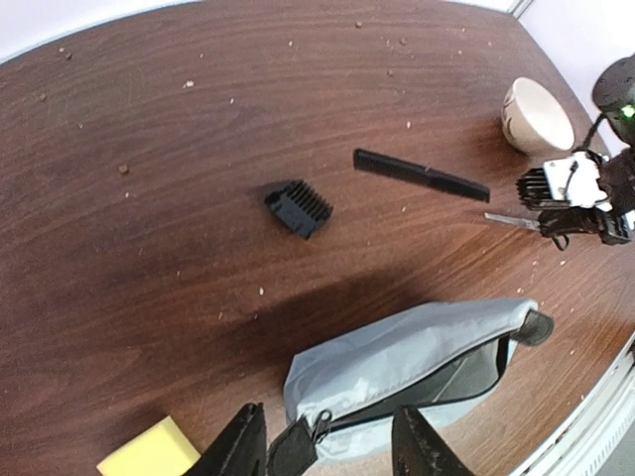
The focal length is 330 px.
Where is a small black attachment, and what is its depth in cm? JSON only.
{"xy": [301, 208], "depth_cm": 29.1}
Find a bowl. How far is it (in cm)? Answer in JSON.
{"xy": [537, 124], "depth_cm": 34.4}
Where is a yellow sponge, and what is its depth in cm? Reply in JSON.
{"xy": [162, 451], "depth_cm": 18.9}
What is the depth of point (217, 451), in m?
0.07
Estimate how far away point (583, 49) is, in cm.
50.5
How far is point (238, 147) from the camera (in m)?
0.30
